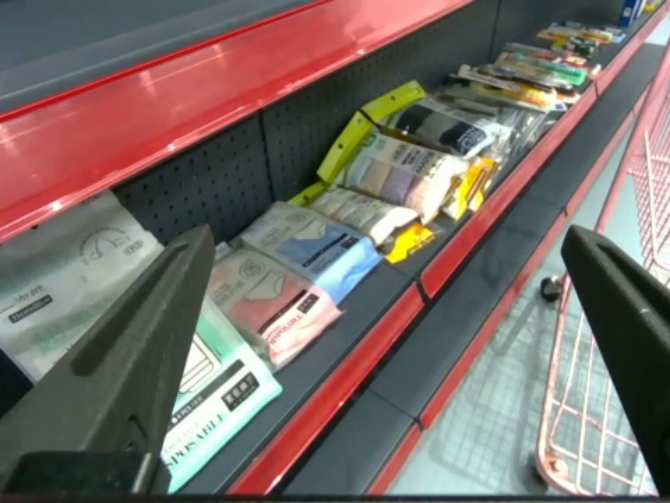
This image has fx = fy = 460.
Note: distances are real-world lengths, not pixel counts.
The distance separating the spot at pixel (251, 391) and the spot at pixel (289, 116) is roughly 45.7 centimetres.
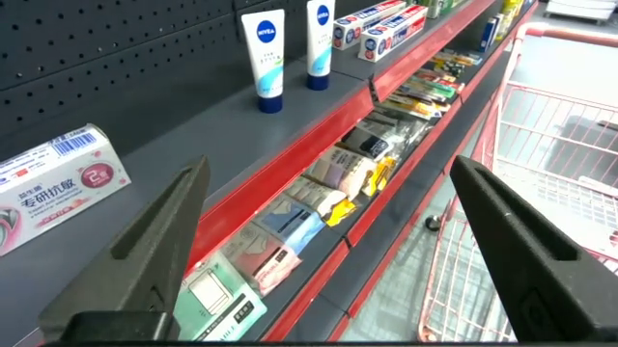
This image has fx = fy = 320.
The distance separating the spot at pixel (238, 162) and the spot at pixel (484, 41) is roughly 159.6 centimetres.
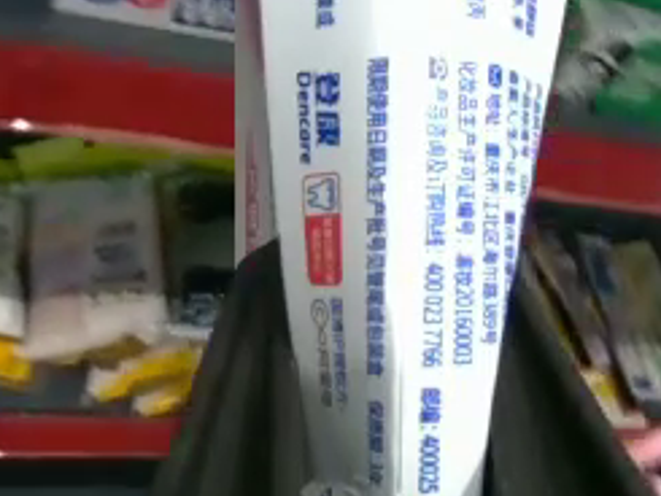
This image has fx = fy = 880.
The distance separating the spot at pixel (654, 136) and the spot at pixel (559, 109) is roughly 6.7 centimetres.
